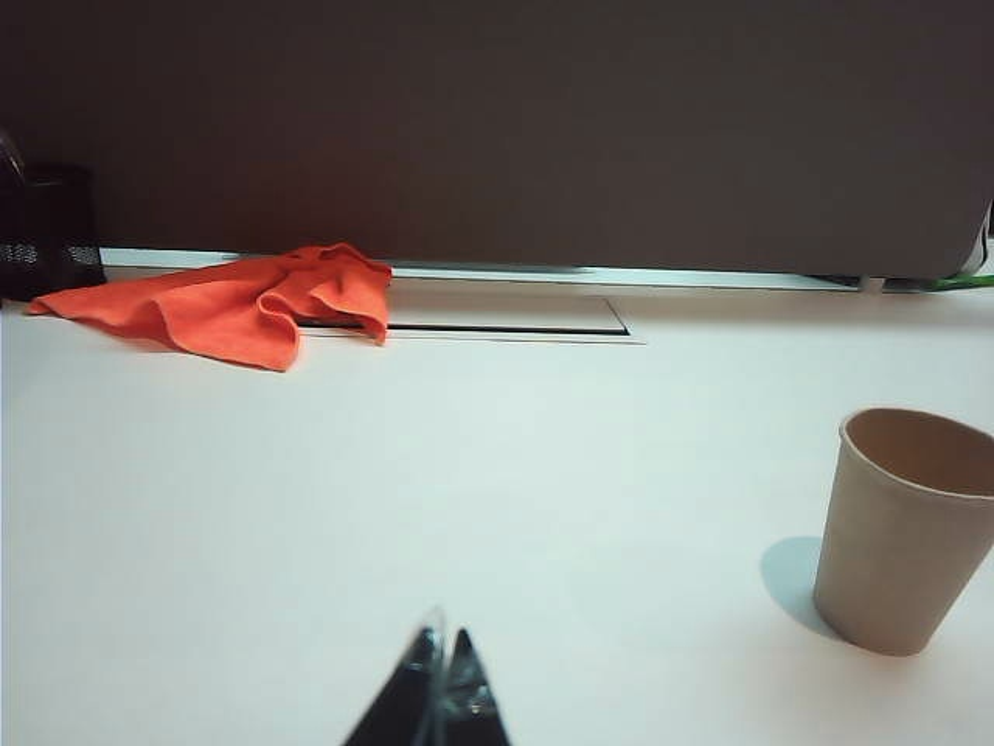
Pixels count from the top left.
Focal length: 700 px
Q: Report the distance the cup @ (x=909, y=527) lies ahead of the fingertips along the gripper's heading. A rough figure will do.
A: 6 in
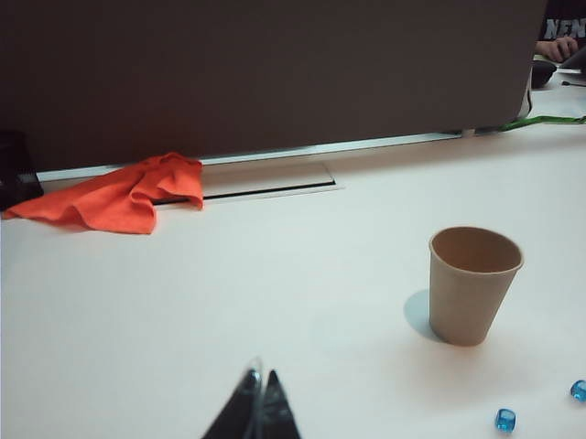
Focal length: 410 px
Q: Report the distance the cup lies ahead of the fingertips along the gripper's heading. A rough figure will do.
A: 10 in
